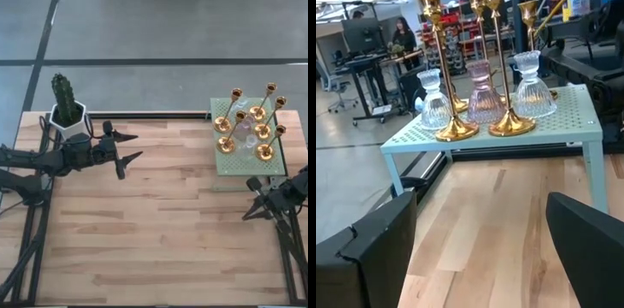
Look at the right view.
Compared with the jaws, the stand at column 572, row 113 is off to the right.
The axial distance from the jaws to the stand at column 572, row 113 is 31cm.
